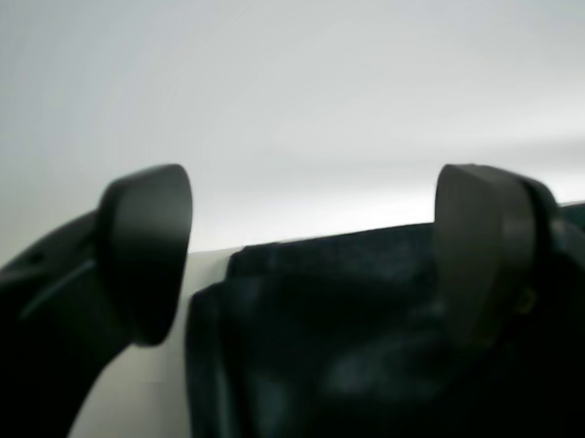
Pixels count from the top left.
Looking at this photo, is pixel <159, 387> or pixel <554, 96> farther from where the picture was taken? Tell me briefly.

Between pixel <159, 387> and pixel <554, 96>, the greater distance from the camera belongs to pixel <159, 387>.

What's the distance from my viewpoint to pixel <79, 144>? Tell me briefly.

In camera coordinates, pixel <79, 144> has a depth of 27.1 cm.

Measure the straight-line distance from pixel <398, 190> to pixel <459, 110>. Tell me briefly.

The Euclidean distance from pixel <398, 190> to pixel <459, 110> measures 4.9 cm.

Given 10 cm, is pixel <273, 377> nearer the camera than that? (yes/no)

No

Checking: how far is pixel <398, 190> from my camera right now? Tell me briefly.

Pixel <398, 190> lies at roughly 20.0 cm from the camera.

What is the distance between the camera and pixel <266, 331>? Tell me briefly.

Along the camera's viewing axis, pixel <266, 331> is 19.7 cm out.

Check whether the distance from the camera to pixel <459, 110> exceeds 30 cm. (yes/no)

No

